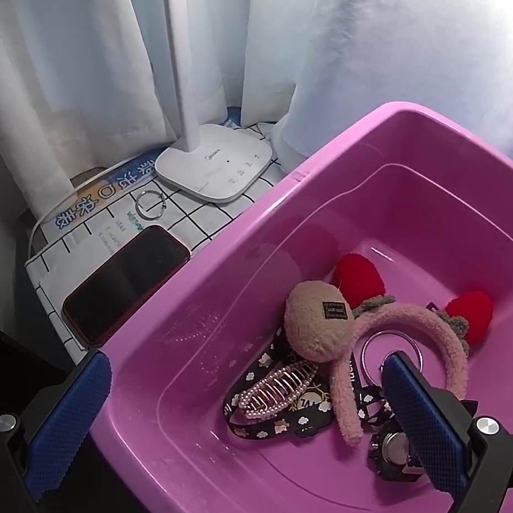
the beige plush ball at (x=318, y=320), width I'd estimate 63 millimetres.
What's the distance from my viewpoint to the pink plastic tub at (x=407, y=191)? That's 329 millimetres.
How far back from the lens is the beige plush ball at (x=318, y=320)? Somewhere near 285 millimetres.
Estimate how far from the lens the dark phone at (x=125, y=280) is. Looks like 377 millimetres.
